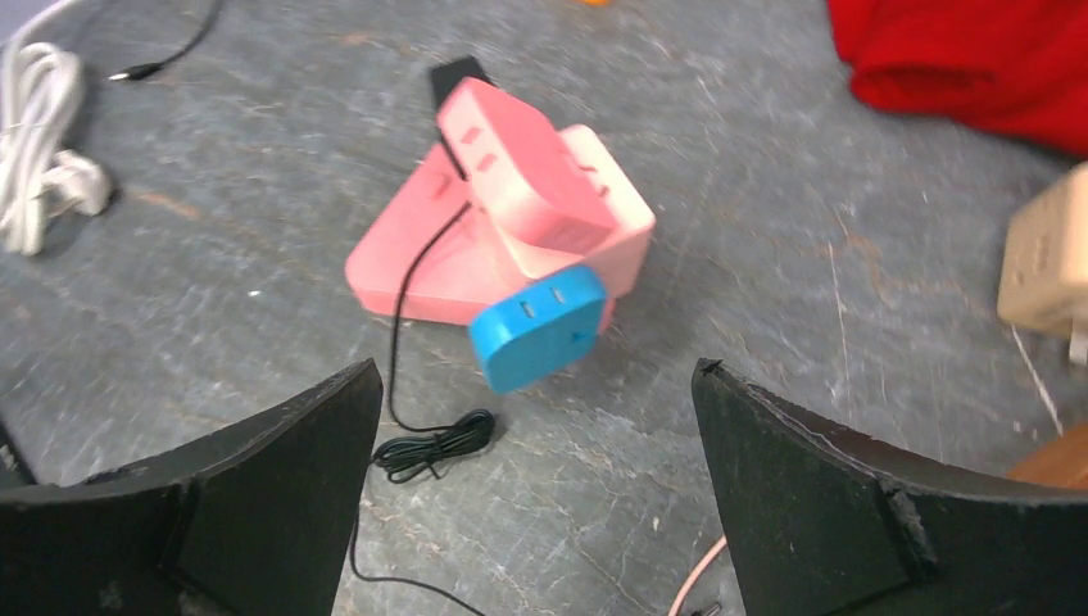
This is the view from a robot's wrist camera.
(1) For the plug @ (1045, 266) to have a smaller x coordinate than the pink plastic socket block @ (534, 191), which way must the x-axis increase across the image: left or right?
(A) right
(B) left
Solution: (B) left
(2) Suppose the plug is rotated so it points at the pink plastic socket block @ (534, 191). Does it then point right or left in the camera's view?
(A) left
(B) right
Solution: (A) left
